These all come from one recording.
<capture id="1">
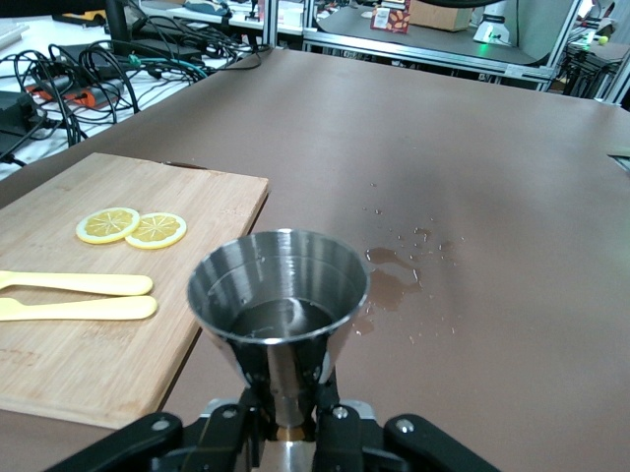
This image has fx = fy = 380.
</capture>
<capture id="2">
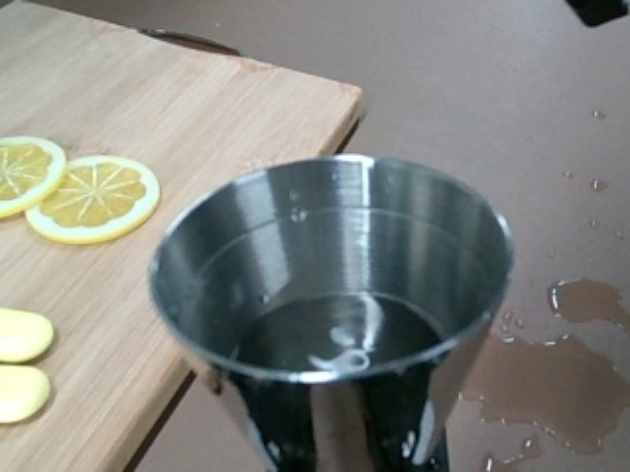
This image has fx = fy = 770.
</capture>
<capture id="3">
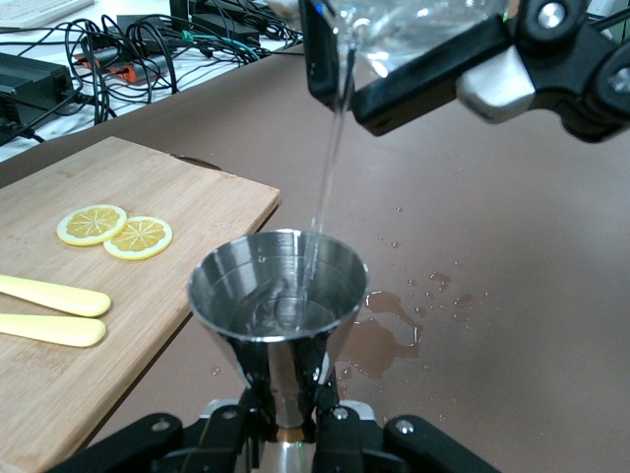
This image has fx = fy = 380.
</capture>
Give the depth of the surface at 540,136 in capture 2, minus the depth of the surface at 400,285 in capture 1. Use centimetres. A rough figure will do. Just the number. 7
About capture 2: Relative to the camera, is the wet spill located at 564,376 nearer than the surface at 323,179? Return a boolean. false
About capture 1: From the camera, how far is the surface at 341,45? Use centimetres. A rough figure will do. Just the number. 187
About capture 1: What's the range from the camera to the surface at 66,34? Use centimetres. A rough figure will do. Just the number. 118
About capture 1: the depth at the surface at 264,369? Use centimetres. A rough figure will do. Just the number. 10
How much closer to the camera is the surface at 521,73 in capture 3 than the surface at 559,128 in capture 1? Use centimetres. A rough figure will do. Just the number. 82
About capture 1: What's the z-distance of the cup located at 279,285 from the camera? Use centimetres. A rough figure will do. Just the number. 13
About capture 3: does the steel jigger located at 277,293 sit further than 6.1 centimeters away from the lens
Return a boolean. true
